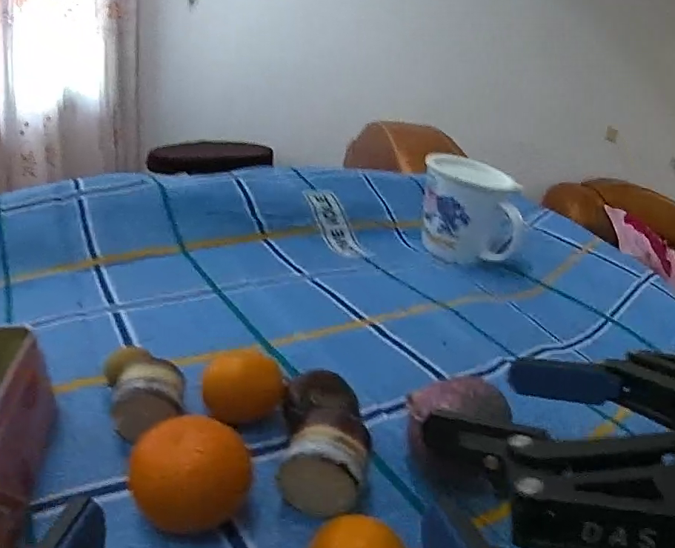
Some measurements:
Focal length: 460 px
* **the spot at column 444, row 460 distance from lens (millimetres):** 172
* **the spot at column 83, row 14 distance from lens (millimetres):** 1592
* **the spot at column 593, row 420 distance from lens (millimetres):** 239
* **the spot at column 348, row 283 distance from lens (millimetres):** 368
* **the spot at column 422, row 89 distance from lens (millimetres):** 2410
